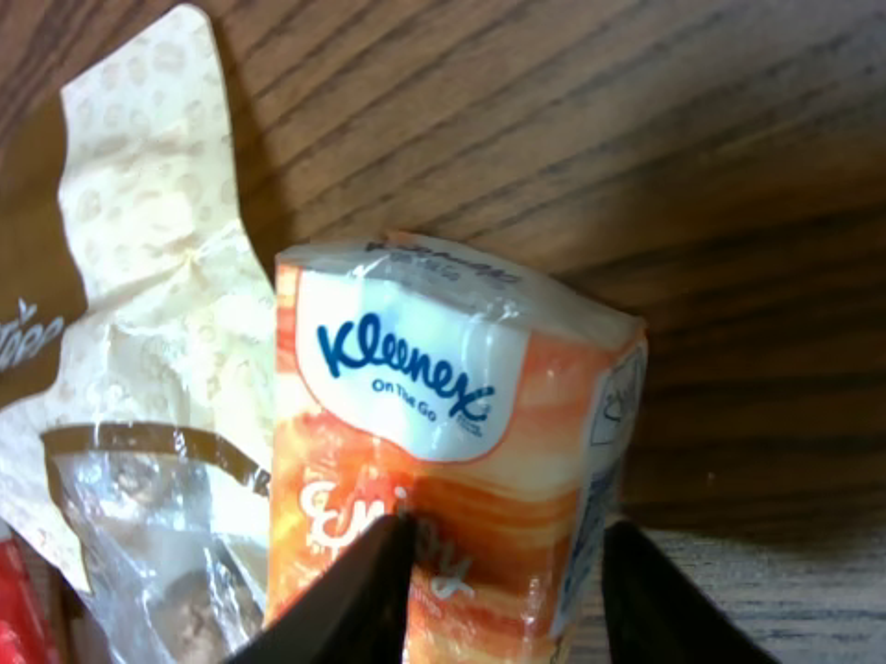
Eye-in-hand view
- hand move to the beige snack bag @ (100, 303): 7.9 centimeters left, 2.8 centimeters up, 3.4 centimeters forward
